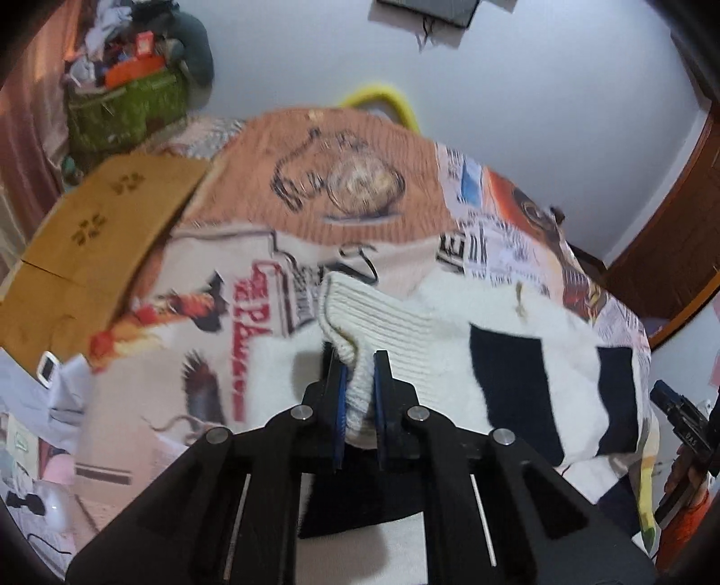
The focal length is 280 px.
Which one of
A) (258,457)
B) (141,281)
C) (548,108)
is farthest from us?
(548,108)

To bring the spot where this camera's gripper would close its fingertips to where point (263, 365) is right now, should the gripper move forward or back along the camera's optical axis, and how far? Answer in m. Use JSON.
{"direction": "forward", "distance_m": 0.062}

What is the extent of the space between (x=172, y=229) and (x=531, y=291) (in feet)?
1.774

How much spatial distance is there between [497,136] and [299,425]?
1.546m

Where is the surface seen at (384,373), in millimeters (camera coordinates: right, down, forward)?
(9, 31, 99)

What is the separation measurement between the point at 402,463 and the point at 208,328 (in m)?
0.223

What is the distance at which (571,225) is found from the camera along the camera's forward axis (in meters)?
1.512

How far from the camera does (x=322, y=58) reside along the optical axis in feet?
2.995

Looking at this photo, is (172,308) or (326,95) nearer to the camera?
(172,308)

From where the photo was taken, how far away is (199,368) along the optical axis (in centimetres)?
19.5

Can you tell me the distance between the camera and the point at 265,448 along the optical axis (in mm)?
60

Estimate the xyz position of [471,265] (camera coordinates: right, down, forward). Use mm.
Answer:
(148, -33, 348)

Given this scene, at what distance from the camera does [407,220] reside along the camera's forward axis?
1.347 ft

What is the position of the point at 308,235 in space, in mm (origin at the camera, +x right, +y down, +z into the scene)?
(-74, -78, 379)

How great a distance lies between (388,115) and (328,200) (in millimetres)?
1004

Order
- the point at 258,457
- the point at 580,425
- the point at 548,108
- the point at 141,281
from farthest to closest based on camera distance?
the point at 548,108
the point at 141,281
the point at 580,425
the point at 258,457

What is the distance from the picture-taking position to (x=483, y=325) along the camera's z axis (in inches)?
9.86

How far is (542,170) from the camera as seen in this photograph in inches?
49.21

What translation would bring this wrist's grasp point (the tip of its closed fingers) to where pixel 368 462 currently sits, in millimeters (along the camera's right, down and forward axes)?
(6, 84, 34)

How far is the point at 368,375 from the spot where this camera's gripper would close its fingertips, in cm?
2.4

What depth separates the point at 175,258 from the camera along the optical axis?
0.281 m

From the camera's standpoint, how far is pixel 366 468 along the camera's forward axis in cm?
16.2

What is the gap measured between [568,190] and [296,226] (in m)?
1.776

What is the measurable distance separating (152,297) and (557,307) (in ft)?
1.599

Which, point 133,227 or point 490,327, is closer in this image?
point 490,327

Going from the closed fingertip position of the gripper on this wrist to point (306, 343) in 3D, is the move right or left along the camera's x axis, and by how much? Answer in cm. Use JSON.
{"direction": "left", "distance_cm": 4.2}
